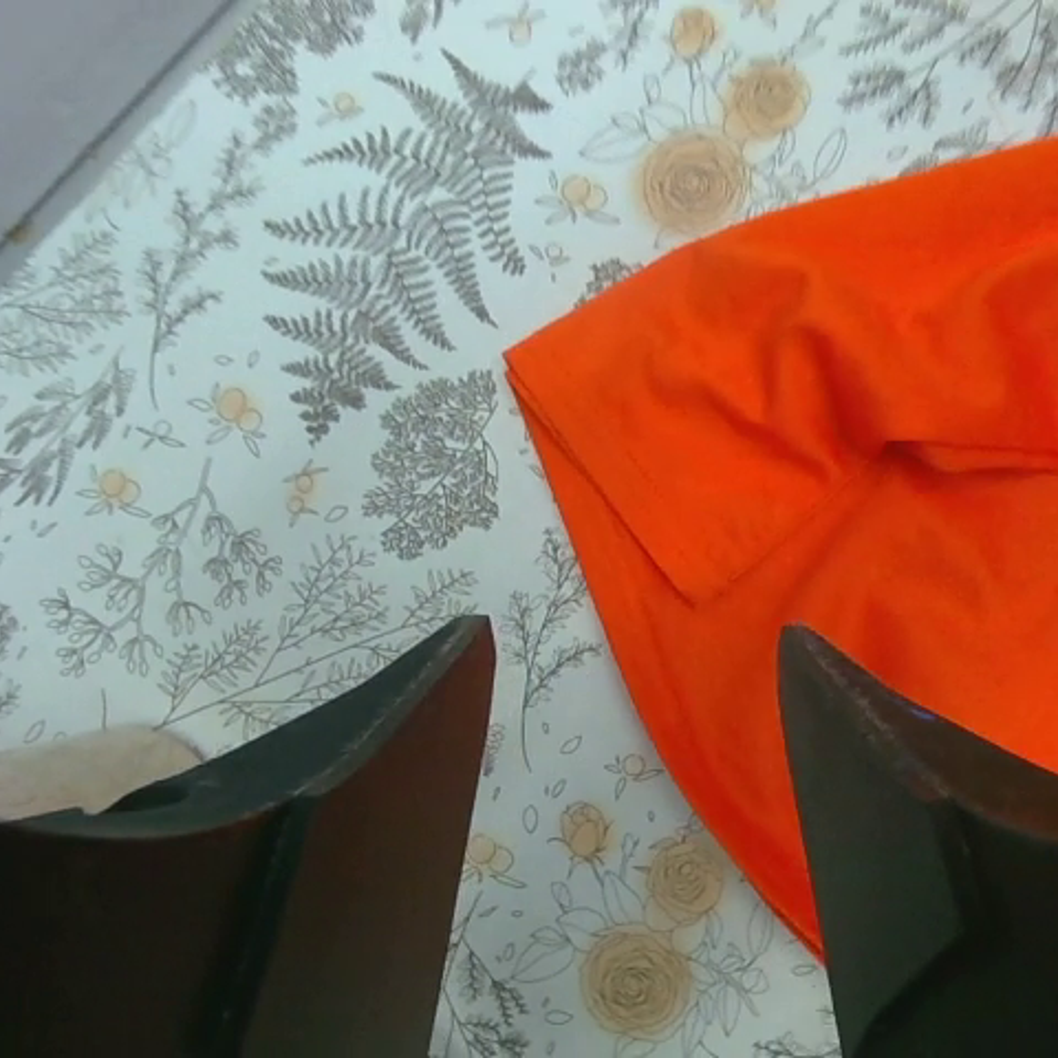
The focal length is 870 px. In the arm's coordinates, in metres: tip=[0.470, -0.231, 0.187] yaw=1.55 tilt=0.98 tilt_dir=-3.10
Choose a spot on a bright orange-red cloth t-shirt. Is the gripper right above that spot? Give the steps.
Bright orange-red cloth t-shirt: at (1001, 419)
Where the gripper would land: (680, 631)
Error right in the image ≈ 0.104 m
Error up in the image ≈ 0.067 m
Image right, in the arm's axes = (cos(yaw), sin(yaw)) = (cos(1.55), sin(1.55)) = (0.021, 1.000)
Image up, in the arm's axes = (-sin(yaw), cos(yaw)) = (-1.000, 0.021)
Move = error right × image right + error up × image up = 0.104 × (0.021, 1.000) + 0.067 × (-1.000, 0.021) = (-0.065, 0.105) m
Goal = tip + move = (0.470, -0.231) + (-0.065, 0.105) = (0.405, -0.126) m
Length of the move = √((-0.065)² + 0.105²) = 0.123 m
Lined up (within 0.02 m)? 0.123 ≥ 0.02, so no
